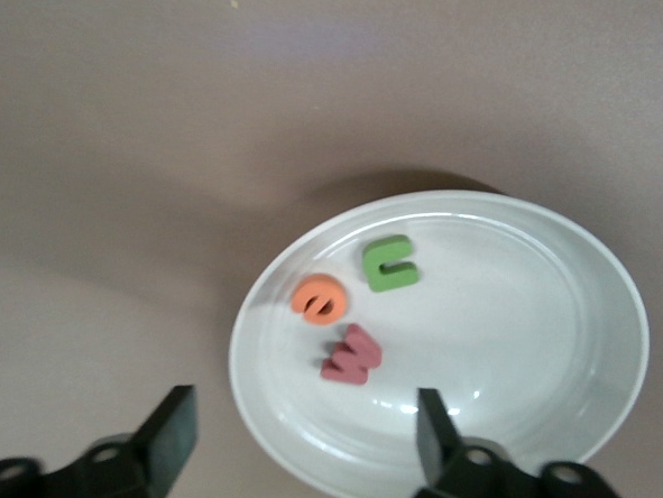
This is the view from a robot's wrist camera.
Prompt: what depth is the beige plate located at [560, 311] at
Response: It's roughly 21.0 cm from the lens.

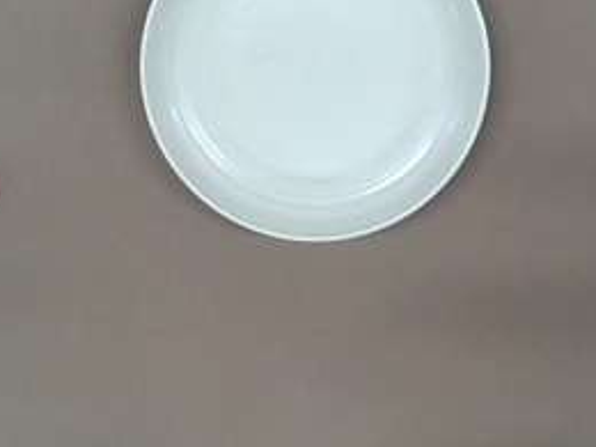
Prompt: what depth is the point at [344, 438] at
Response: It's roughly 60.7 cm from the lens.

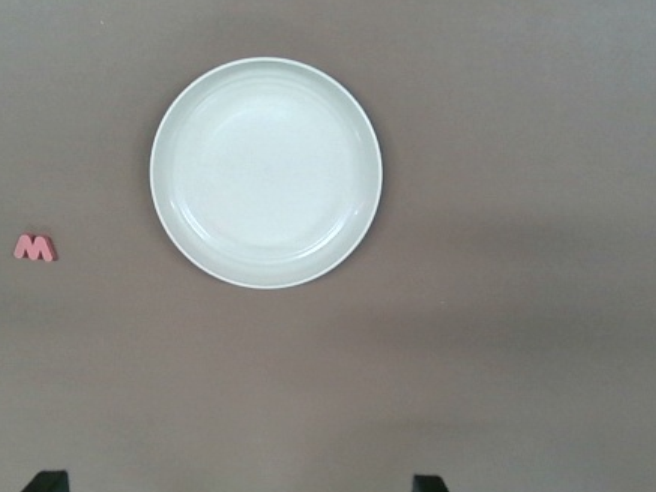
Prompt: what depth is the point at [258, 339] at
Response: It's roughly 56.7 cm from the lens.

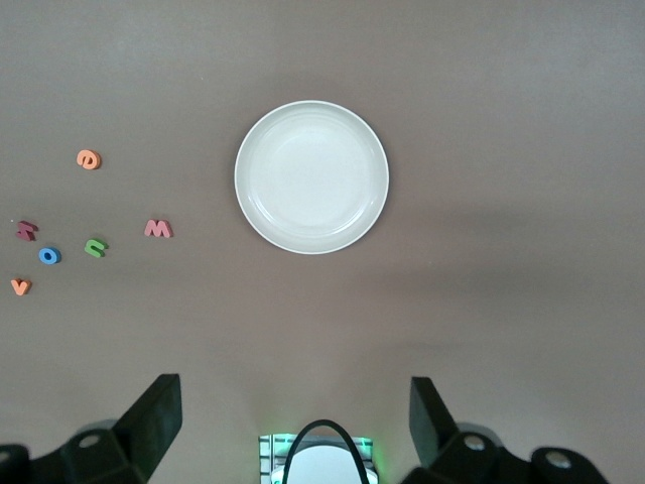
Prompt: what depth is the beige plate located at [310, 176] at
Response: It's roughly 52.1 cm from the lens.

